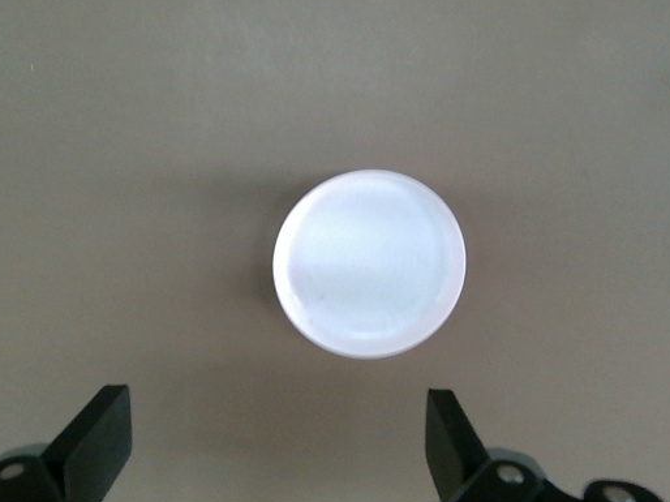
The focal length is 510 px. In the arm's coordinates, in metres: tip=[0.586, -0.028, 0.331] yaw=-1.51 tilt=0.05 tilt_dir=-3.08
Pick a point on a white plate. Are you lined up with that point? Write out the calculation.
White plate: pixel (369, 260)
Going straight down, the gripper lands at: (301, 221)
Error right in the image ~ 0.067 m
Error up in the image ~ -0.041 m
Image right, in the arm's axes = (cos(yaw), sin(yaw)) = (cos(-1.51), sin(-1.51)) = (0.061, -0.998)
Image up, in the arm's axes = (-sin(yaw), cos(yaw)) = (0.998, 0.061)
Move = error right * image right + error up * image up = 0.067 * (0.061, -0.998) + (-0.041) * (0.998, 0.061) = (-0.037, -0.069) m
New position = tip + move = (0.586, -0.028) + (-0.037, -0.069) = (0.549, -0.097) m
Length of the move = sqrt((-0.037)**2 + (-0.069)**2) = 0.078 m
Lined up (within 0.02 m)? 0.078 >= 0.02, so no
